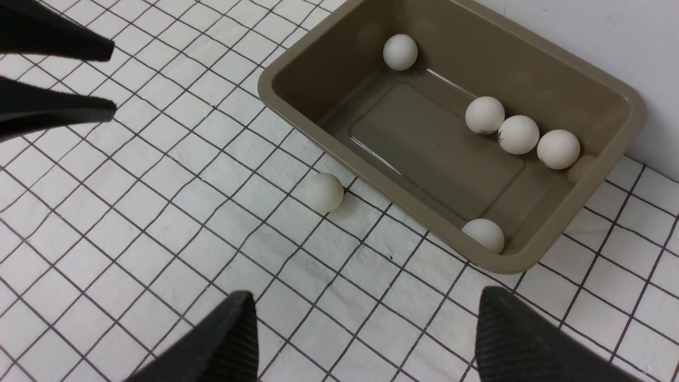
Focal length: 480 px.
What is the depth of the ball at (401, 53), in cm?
55.1
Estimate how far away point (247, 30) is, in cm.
61.1
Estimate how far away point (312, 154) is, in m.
0.525
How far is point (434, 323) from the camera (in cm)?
43.6
